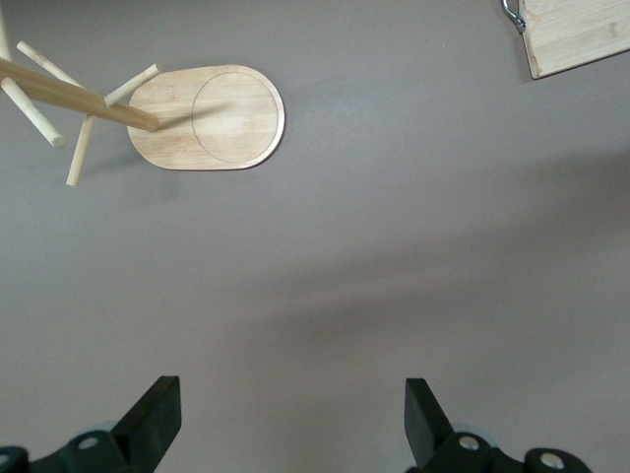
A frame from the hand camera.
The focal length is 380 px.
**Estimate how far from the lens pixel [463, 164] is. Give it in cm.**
51.5 centimetres.

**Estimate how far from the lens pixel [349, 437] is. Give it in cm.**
58.7 centimetres.

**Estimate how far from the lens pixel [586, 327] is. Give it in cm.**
54.0 centimetres.

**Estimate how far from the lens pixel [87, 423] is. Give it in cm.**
60.8 centimetres.

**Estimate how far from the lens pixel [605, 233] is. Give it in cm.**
51.9 centimetres.

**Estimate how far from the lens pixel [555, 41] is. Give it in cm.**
47.1 centimetres.

